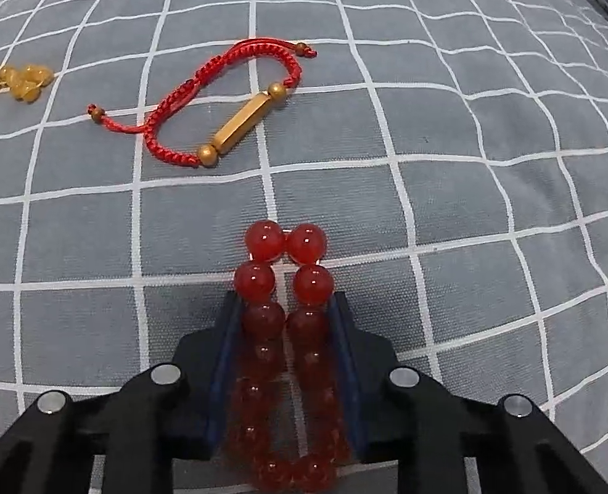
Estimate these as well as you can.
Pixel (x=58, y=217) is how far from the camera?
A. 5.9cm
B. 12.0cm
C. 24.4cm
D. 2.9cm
B

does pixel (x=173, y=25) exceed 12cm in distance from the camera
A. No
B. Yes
B

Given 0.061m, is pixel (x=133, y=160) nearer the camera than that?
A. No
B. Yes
A

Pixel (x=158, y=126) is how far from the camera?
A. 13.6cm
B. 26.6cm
A

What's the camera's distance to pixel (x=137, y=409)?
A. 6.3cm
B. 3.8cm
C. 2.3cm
A

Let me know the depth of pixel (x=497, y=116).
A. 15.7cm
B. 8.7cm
A

